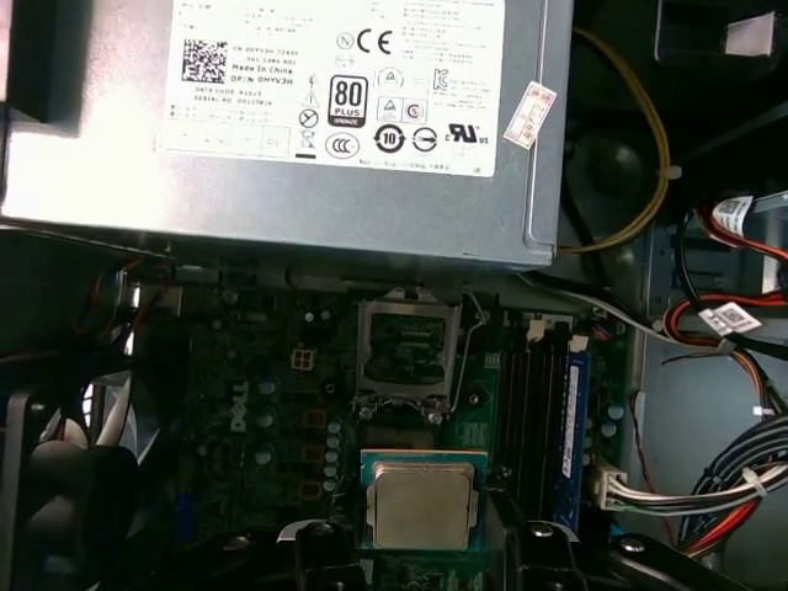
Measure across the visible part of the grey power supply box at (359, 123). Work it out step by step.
Real size ~ 11.9 cm
Endpoints: (51, 104), (563, 136)
Size in pixels = sqrt((563 - 51)**2 + (136 - 104)**2) = 513 px
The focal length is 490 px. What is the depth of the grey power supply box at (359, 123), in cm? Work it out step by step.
Depth = focal length * real size / size in pixels = 490 * 11.9 / 513 = 11.4 cm
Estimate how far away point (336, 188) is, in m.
0.113
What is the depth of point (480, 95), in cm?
11.4
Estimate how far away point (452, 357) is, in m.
0.237
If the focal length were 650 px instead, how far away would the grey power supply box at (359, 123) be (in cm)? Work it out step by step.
Depth = focal length * real size / size in pixels = 650 * 11.9 / 513 = 15.1 cm
